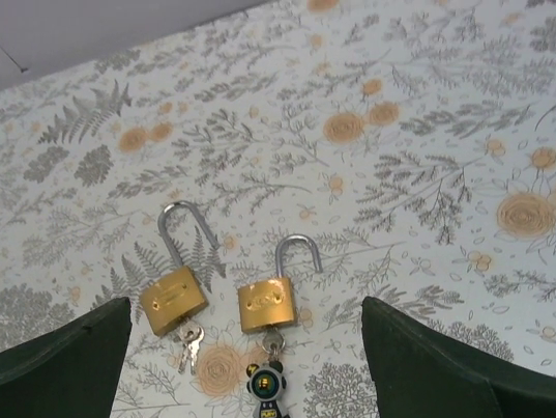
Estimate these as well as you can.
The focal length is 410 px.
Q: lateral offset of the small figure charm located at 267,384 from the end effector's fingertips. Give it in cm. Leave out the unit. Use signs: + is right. 1.6
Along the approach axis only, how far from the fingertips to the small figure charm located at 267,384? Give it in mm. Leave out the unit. 43
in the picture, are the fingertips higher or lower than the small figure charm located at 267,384 higher
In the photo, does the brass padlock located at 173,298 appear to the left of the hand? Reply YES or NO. YES
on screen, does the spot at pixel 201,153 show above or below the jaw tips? above
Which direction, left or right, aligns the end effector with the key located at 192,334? left
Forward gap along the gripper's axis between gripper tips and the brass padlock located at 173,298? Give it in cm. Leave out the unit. 12.9
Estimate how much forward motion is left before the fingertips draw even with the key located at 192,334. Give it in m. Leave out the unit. 0.102
